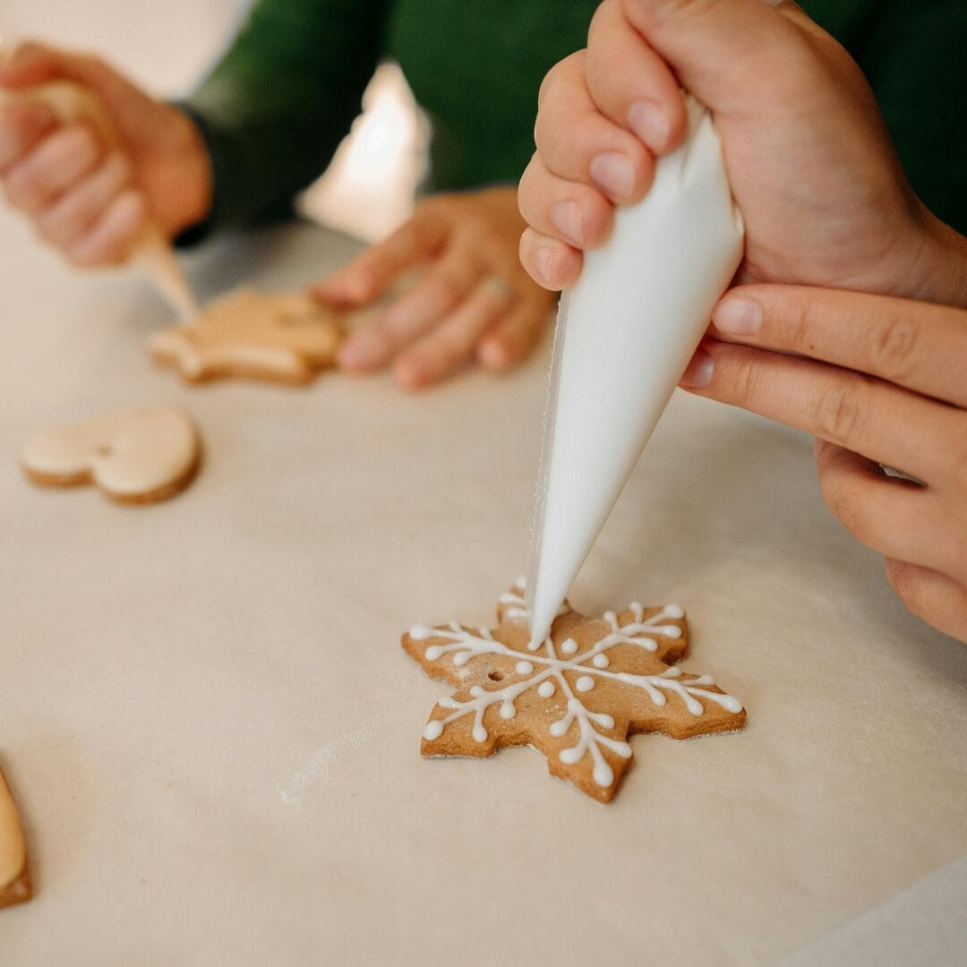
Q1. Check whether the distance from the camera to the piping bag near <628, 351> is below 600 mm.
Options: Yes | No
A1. Yes

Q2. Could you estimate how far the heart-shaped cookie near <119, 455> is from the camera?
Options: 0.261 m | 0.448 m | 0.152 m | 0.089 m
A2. 0.448 m

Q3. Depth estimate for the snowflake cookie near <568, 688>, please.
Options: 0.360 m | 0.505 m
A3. 0.360 m

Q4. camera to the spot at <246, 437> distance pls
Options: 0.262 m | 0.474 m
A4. 0.474 m

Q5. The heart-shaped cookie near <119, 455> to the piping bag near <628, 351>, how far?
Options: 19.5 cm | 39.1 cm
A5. 19.5 cm

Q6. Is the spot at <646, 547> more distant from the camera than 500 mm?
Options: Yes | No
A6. No

